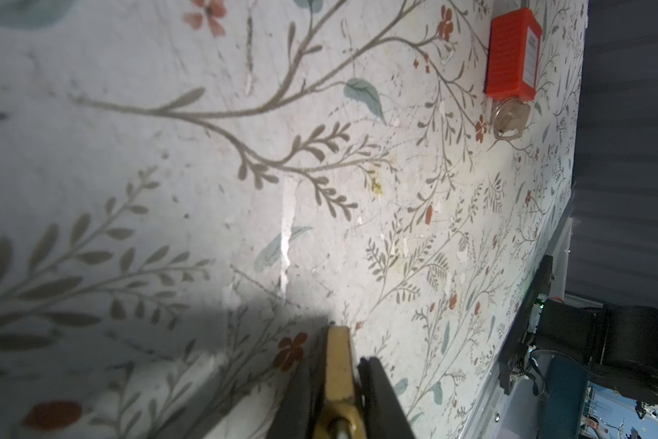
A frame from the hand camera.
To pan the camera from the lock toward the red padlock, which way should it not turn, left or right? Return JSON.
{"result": "left"}
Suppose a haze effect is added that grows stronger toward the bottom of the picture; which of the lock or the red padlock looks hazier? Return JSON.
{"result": "the lock"}
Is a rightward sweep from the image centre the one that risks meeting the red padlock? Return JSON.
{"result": "yes"}
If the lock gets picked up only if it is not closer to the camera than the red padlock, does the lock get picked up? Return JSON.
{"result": "no"}
